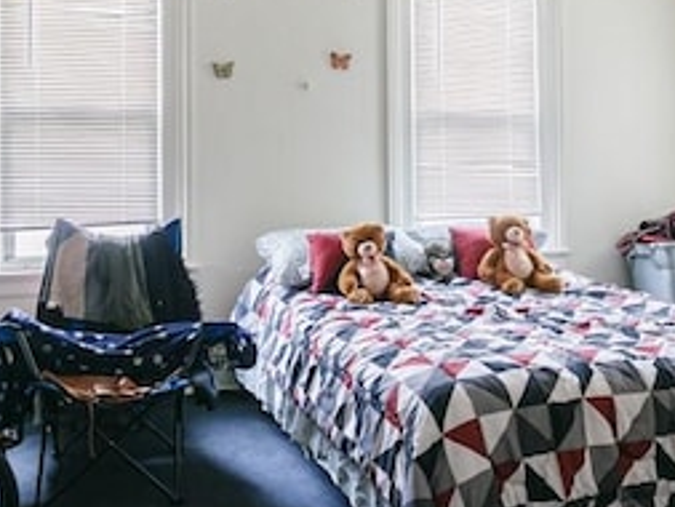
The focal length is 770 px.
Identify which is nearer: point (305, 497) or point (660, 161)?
point (305, 497)

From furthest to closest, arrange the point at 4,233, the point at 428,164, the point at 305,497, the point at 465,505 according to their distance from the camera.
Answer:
the point at 428,164 > the point at 4,233 > the point at 305,497 > the point at 465,505

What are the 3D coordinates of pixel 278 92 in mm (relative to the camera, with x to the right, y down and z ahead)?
(-303, -830, 3846)

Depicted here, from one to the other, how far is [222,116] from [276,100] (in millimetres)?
287

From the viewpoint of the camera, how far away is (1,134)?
136 inches

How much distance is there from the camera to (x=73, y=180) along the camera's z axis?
11.9 ft

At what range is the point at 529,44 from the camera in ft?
14.2

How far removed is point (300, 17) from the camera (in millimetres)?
3836

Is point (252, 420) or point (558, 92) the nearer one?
point (252, 420)

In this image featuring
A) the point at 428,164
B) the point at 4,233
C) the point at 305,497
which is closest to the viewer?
the point at 305,497

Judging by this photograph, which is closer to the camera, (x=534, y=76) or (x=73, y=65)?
(x=73, y=65)

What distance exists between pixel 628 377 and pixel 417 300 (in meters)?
1.15

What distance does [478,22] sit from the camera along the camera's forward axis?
4202 mm

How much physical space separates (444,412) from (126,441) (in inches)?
72.0

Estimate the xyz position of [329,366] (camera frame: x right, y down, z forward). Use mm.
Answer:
(-33, 356, 2617)

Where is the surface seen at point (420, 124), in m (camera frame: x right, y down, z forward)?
(0.44, -0.71, 4.14)

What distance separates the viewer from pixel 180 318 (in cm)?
332

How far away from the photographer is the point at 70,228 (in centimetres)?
329

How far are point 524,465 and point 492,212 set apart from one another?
2.48 meters

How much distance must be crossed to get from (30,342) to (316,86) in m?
1.91

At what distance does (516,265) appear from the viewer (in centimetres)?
354

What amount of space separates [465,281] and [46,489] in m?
1.94

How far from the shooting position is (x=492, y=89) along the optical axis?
169 inches
